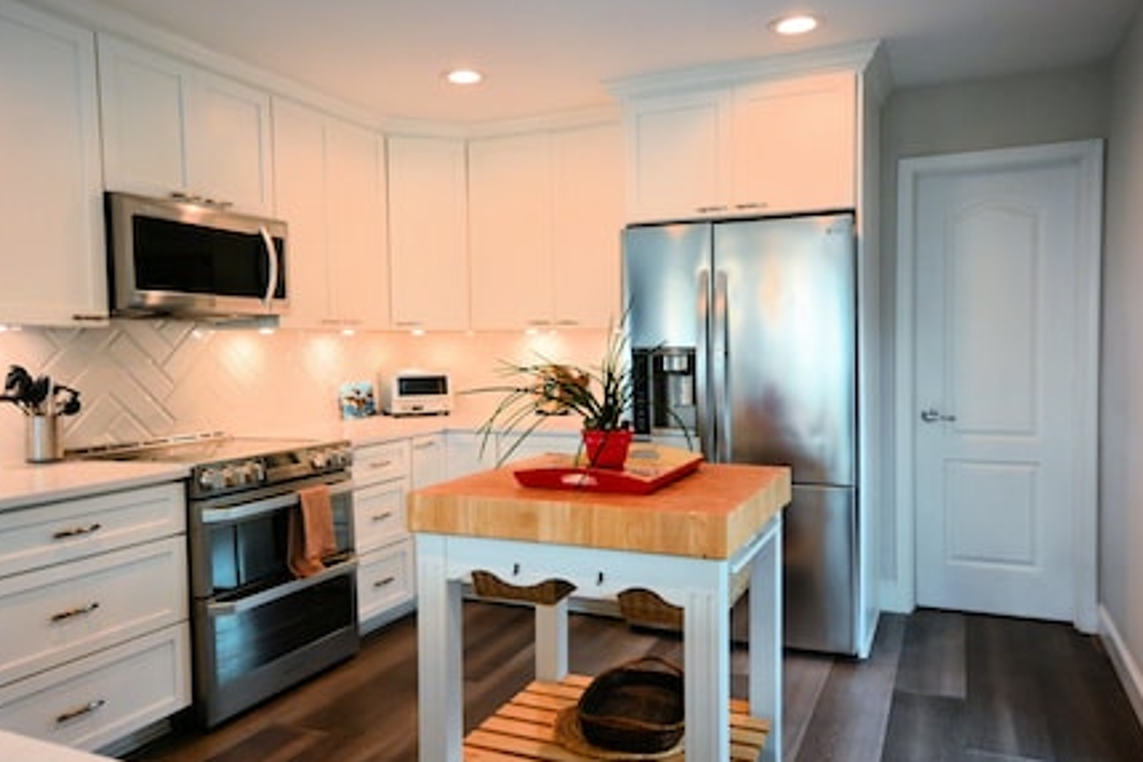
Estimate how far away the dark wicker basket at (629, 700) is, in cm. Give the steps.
Edges: (575, 708), (685, 707)
True span ≈ 28.9 cm
Apparent span = sqrt((685 - 575)^2 + (708 - 707)^2) = 110 px
Focal length ≈ 1000 px
Depth = focal length * true span / apparent span = 1000 * 28.9 / 110 = 262.7 cm
